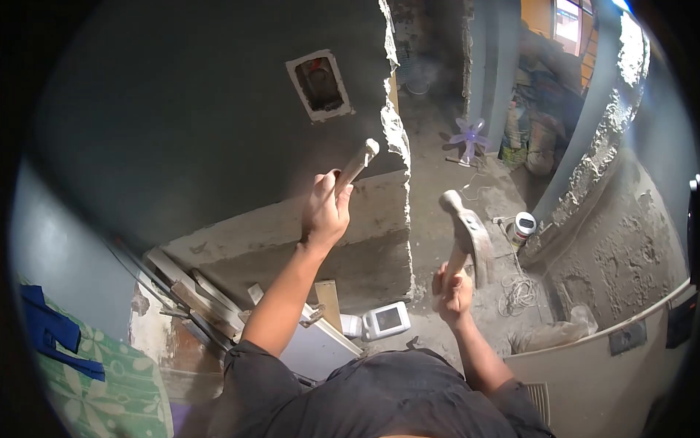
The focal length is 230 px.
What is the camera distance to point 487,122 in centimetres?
166.0

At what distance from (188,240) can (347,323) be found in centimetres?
106.8

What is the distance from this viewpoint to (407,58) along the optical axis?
2608mm

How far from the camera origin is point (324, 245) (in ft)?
1.252

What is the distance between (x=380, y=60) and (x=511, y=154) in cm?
233.4

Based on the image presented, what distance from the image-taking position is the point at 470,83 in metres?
1.508

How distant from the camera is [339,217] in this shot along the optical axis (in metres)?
0.383

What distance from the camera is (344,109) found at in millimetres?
322

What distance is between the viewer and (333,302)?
3.140 feet

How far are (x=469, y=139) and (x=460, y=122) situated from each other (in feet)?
0.580

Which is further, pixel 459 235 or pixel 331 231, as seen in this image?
pixel 331 231

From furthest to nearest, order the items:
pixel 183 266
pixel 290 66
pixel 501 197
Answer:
1. pixel 501 197
2. pixel 183 266
3. pixel 290 66

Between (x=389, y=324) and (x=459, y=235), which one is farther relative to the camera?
(x=389, y=324)

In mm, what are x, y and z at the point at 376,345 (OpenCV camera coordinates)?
(173, 854, 1358)

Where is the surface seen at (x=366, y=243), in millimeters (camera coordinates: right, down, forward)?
(51, 75, 689)

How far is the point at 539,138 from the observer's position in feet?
4.993

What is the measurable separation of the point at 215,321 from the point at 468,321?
103.6cm

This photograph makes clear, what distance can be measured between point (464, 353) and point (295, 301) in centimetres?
35.1

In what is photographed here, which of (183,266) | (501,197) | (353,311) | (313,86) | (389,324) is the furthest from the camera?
(501,197)

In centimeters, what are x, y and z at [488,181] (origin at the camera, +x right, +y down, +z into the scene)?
(129.6, -37.1, 182.9)

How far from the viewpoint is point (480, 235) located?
0.767 ft

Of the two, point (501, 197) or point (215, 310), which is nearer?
point (215, 310)

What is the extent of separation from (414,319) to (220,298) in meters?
1.222
